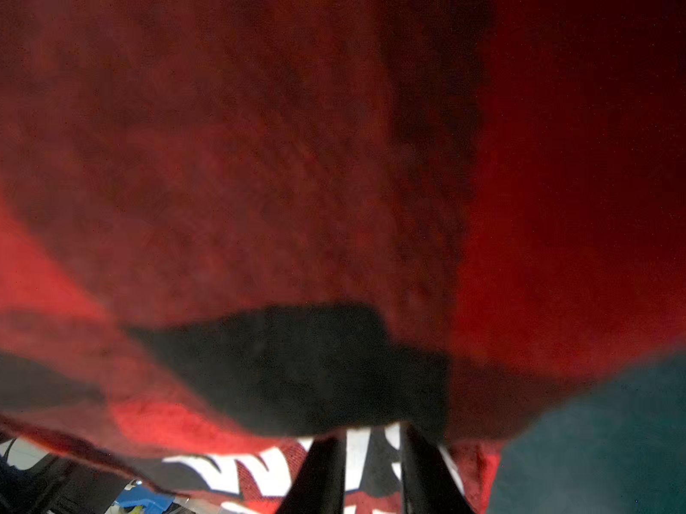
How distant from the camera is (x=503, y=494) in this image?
0.398 feet

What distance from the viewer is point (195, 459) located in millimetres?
137

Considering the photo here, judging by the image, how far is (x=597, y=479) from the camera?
0.095 meters

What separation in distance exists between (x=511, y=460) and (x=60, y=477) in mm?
463

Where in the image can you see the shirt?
[216, 200]

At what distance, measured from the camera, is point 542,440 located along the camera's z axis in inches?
3.66

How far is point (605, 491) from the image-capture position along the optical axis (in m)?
0.096

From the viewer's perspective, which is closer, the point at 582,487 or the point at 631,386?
the point at 631,386

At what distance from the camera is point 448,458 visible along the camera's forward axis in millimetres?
102

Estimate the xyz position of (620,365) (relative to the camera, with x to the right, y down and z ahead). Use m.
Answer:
(0.068, 0.025, 0.066)

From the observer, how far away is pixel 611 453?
8.5cm

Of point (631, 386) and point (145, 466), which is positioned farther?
point (145, 466)

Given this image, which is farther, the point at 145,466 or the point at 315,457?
the point at 145,466

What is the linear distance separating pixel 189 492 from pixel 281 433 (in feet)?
0.267

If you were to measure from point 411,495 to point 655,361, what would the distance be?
0.066 metres

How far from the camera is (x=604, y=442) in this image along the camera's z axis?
0.084 m

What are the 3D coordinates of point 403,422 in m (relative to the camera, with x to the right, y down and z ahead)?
(0.019, 0.047, 0.088)

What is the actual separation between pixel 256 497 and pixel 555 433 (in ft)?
0.421
